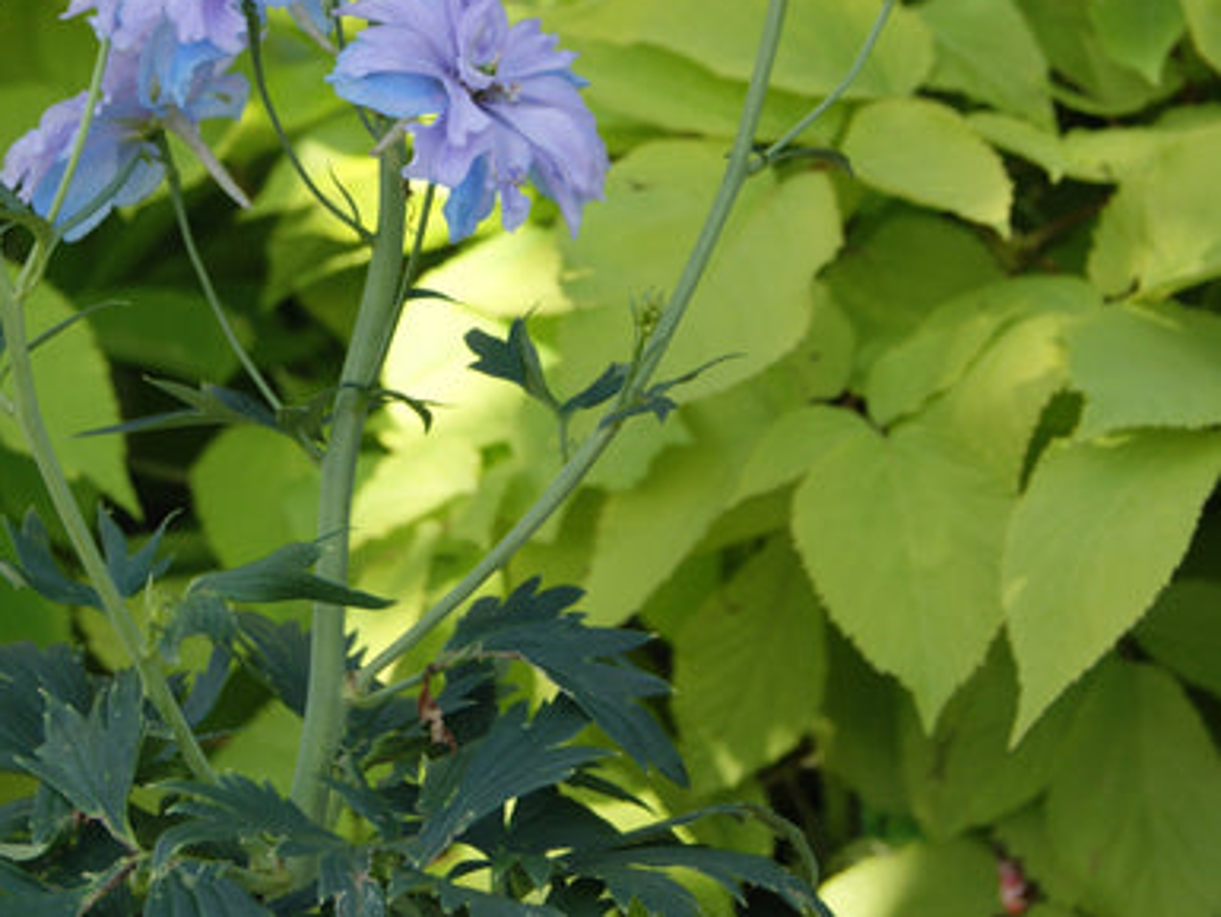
Prompt: will need to grip the chartreuse leaf @ (x=908, y=553), how wide is it
(in inches) Answer in JSON.
Response: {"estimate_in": 2.3}

Prompt: Distance between the lavender delphinium flower @ (x=470, y=90) and the chartreuse leaf @ (x=908, y=553) please
(in inches) Answer in JSON.
Response: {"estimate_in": 12.1}

Prompt: How far away does the lavender delphinium flower @ (x=470, y=90) sit from the point where this was shot (inches)? Answer in JSON.
Response: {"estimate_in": 26.7}

Prompt: I'd like to know which is nearer the camera: the chartreuse leaf @ (x=908, y=553) or the palmate leaf @ (x=575, y=664). Answer in JSON.
Response: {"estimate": "palmate leaf"}

